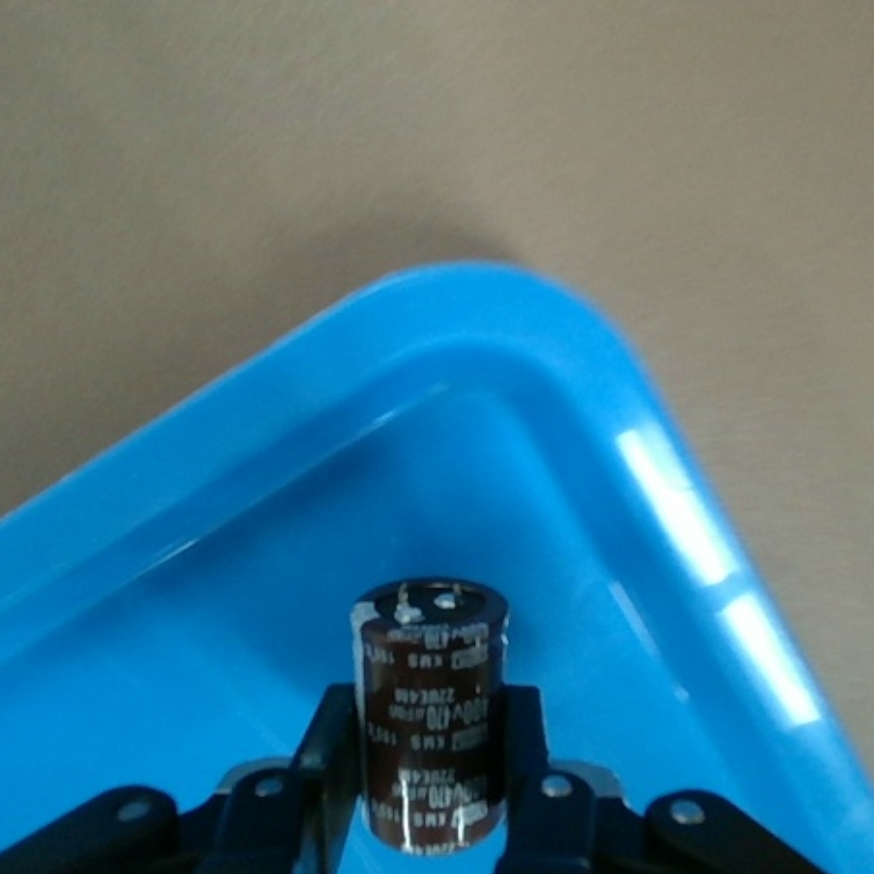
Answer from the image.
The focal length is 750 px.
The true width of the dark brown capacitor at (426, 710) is 2.7 centimetres.
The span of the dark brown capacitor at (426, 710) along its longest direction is 5.2 centimetres.
